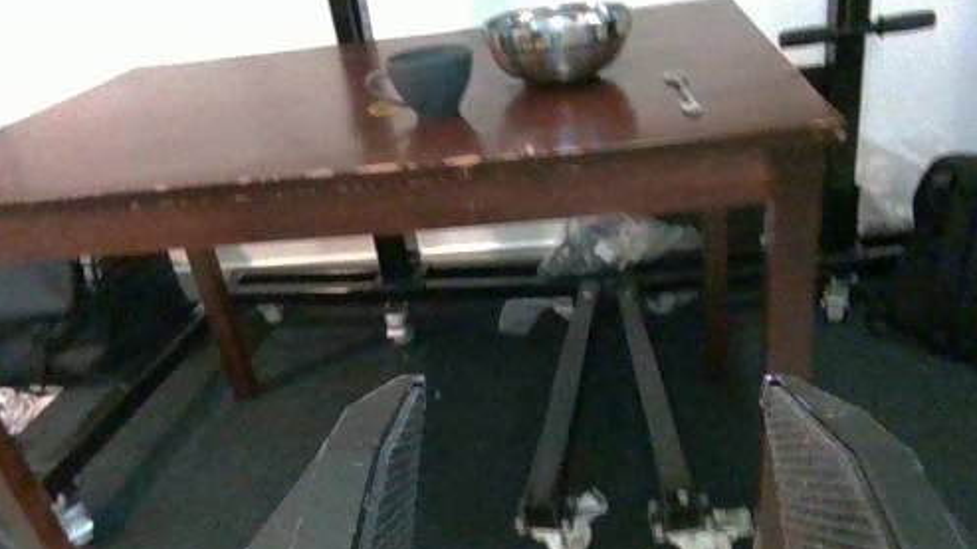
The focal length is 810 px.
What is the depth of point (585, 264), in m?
1.57
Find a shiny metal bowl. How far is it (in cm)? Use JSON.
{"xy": [557, 36], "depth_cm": 81.5}
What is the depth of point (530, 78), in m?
0.85
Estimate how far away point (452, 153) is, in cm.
71.2
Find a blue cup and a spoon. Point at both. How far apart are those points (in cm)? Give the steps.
Blue cup: pixel (431, 76), depth ≈ 77.6 cm
Spoon: pixel (680, 88), depth ≈ 78.8 cm
Offset across the image ≈ 24.4 cm
Depth offset = 78.8 − 77.6 = 1.2 cm
Straight-line distance = √(offset across the image² + depth offset²) = √(24.4² + 1.2²) = 24.4 cm
